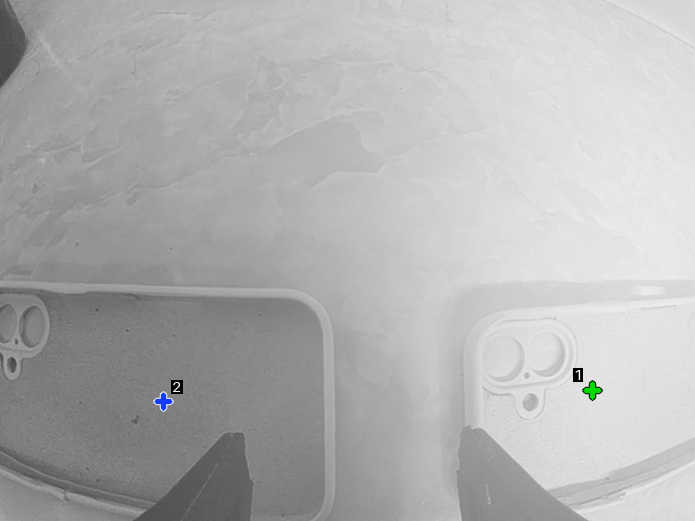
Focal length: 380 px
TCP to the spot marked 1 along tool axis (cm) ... 2.1
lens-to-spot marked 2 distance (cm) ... 10.9
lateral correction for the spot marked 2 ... left
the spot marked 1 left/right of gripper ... right
